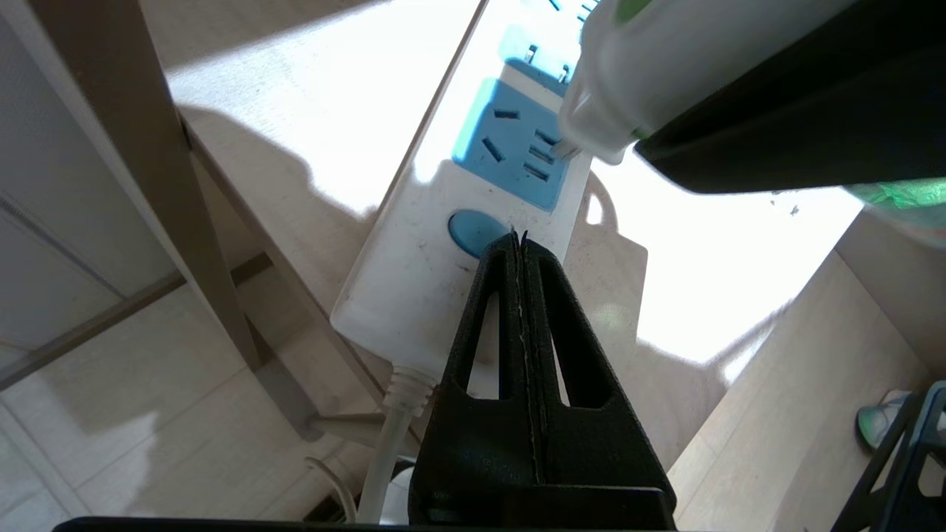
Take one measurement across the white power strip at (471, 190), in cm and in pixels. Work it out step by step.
True span ≈ 5.3 cm
Endpoints: (412, 160), (568, 241)
Span in the image = √((568 − 412)² + (241 − 160)²) = 176 px
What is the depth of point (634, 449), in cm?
7.5
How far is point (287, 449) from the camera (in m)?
0.803
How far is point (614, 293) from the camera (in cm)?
20.1
